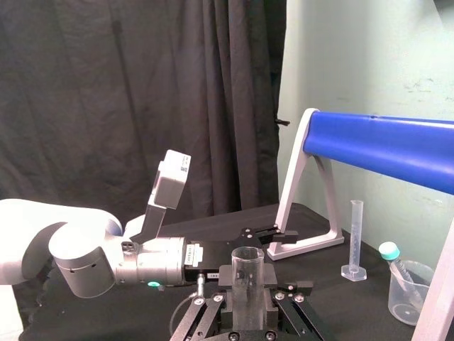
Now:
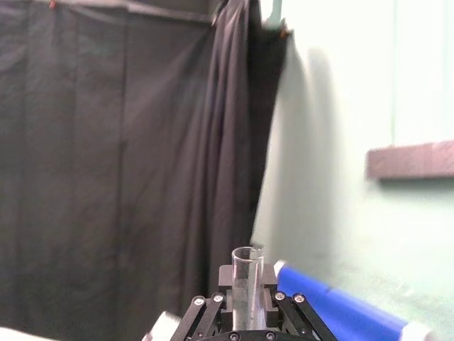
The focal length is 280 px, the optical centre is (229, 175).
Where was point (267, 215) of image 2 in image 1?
[292, 88]
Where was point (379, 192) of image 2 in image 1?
[437, 15]
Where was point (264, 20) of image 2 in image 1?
out of view
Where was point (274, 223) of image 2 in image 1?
[300, 94]
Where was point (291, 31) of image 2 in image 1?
out of view
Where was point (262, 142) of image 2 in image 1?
out of view
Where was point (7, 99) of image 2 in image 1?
out of view
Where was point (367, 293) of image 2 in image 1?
hidden
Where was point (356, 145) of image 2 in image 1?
out of view
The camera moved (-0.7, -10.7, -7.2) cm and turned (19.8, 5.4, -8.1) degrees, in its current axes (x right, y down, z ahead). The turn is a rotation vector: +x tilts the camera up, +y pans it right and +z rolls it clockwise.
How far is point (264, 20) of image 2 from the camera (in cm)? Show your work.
Match in image 1: out of view, so can't triangulate
Depth by eye ~ 122.3 cm
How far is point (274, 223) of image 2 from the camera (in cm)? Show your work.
Match in image 1: (300, 94)
Lens distortion: small
Corrected for the turn = (300, 94) rotated by (-19.8, -5.4, 8.1) degrees = (274, 202)
Shift in y = 202 - 223 = -21 px
Pixels from centre = 202 - 175 = 27 px
Depth = (focal length * move down - pixels from centre * move ahead) / shift = (280 * (-10.7) - 27 * (-7.2)) / (-21) = (-2996 - (-194.4)) / (-21) = -2801.6 / (-21) = 133.4 cm
